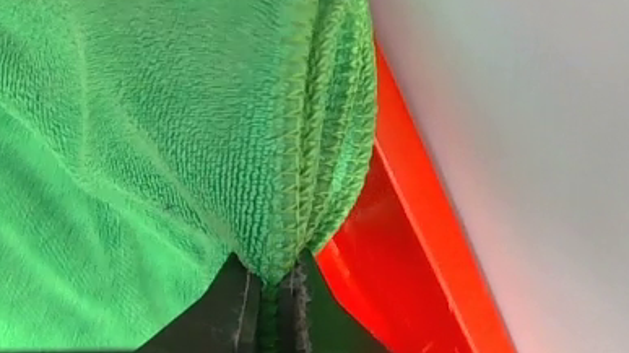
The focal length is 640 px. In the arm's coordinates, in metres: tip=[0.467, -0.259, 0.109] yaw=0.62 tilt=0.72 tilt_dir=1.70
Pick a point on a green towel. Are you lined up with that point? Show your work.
Green towel: pixel (31, 160)
Where the gripper would land if it went straight down: (192, 186)
Gap right in the image ~ -0.050 m
Gap up in the image ~ 0.013 m
Image right, in the arm's axes = (cos(yaw), sin(yaw)) = (cos(0.62), sin(0.62)) = (0.814, 0.581)
Image up, in the arm's axes = (-sin(yaw), cos(yaw)) = (-0.581, 0.814)
Move = gap right * image right + gap up * image up = -0.050 * (0.814, 0.581) + 0.013 * (-0.581, 0.814) = (-0.048, -0.018) m
Target = tip + move = (0.467, -0.259) + (-0.048, -0.018) = (0.419, -0.277) m
Length of the move = sqrt((-0.048)**2 + (-0.018)**2) = 0.051 m
Lined up (within 0.02 m)? 0.051 >= 0.02, so no
